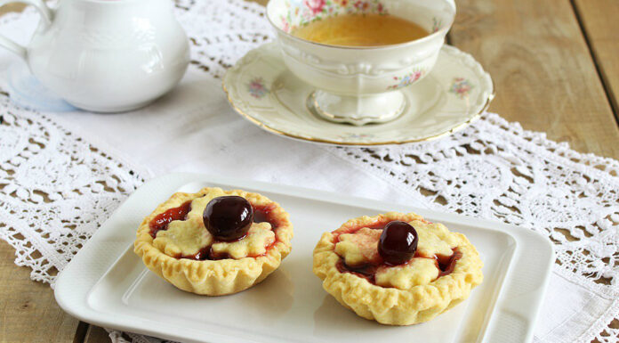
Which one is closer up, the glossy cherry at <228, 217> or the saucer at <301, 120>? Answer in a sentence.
The glossy cherry is nearer the lens.
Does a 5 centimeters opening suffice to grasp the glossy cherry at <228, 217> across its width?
yes
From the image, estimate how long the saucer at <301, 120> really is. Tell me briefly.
Around 14.8 centimeters, longest side.
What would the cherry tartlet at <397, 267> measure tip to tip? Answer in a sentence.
My estimate is 7.1 centimeters.
